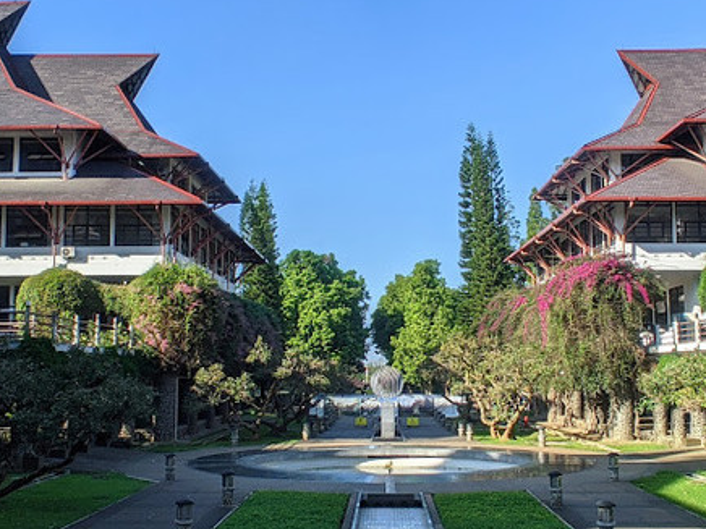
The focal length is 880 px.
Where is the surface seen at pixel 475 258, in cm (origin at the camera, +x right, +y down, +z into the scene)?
(786, -41, 5641)

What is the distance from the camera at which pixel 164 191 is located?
37.1m

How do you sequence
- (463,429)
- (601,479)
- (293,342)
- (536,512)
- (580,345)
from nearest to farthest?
(536,512) < (601,479) < (580,345) < (463,429) < (293,342)

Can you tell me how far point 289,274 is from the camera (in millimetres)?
67952

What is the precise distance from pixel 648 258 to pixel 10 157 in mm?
28055

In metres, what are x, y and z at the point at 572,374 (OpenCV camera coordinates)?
(7.90, 3.97, 31.45)

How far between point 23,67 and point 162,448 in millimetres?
24042

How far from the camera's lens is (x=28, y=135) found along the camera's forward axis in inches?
1556

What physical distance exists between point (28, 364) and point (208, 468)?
6.74 meters

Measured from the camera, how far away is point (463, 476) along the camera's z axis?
2236 centimetres

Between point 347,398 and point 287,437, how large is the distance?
29.8 metres

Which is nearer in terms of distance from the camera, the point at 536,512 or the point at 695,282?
the point at 536,512

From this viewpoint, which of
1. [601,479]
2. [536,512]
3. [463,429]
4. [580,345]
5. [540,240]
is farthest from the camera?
[540,240]

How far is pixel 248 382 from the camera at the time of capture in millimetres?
33654

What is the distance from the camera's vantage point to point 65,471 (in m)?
23.8

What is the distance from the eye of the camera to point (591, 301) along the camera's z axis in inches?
1237

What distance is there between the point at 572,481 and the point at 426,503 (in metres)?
5.26

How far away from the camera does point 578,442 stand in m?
33.2

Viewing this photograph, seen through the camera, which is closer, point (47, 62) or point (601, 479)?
point (601, 479)

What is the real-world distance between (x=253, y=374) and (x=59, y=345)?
1154 cm

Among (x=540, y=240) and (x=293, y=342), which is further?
(x=293, y=342)

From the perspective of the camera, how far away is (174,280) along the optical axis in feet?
113

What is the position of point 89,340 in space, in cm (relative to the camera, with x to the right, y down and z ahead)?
(-926, 269, 3150)
